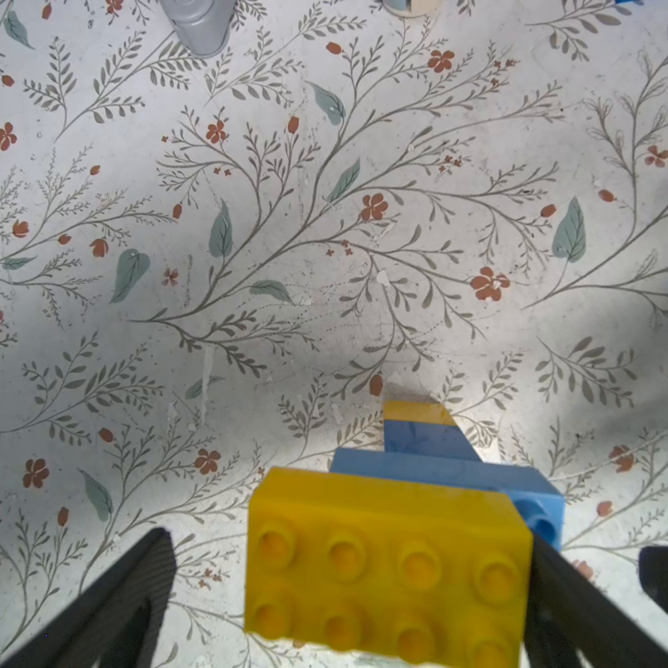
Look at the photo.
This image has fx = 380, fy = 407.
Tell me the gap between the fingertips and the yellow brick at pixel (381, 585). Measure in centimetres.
Distance is 1.8 centimetres.
